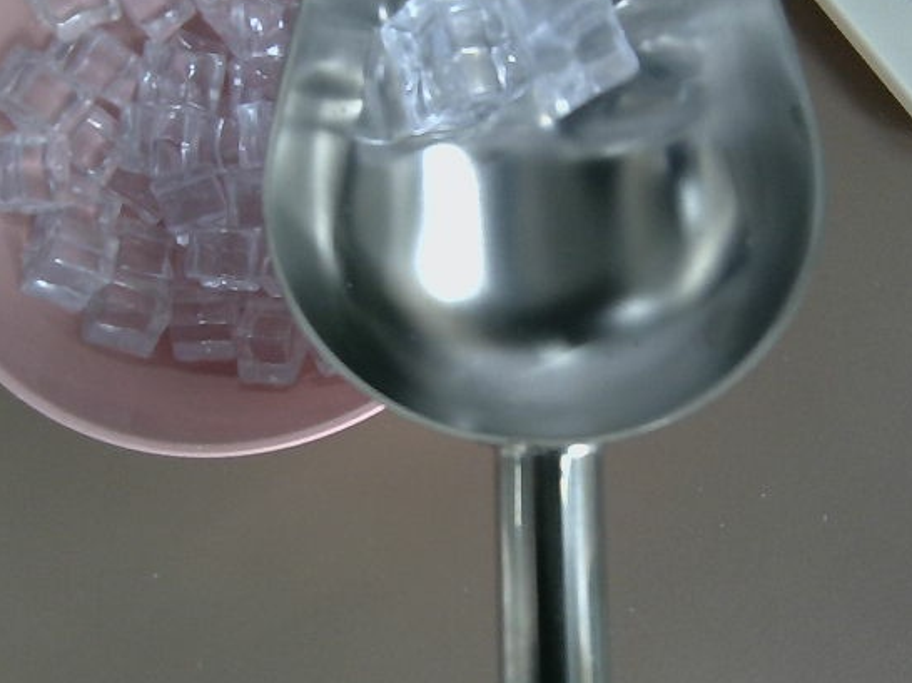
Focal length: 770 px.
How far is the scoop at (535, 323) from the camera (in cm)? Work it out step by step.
Actual size ≈ 8.5 cm
Edge pixels: (303, 323), (784, 323)
Size in the image = 784 − 303 = 481 px
Distance = focal length × actual size / size in the image = 770 × 8.5 / 481 = 13.6 cm
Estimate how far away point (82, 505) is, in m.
0.305
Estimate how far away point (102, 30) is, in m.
0.269
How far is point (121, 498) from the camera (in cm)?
30.4
